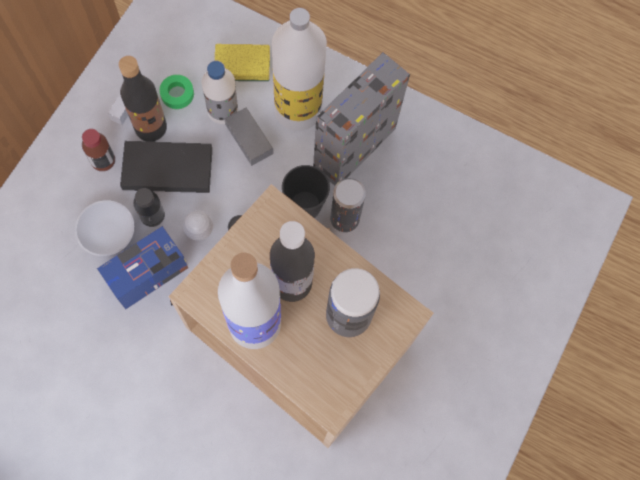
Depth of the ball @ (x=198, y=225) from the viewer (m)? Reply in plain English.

It's roughly 1.47 m from the lens.

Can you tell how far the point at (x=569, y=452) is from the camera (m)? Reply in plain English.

2.19 m, roughly.

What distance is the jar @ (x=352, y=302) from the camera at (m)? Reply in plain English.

Around 1.11 m.

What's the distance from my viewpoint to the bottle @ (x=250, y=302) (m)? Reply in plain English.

It's 1.03 m away.

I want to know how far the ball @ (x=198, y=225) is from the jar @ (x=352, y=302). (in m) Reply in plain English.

It comes to 0.45 m.

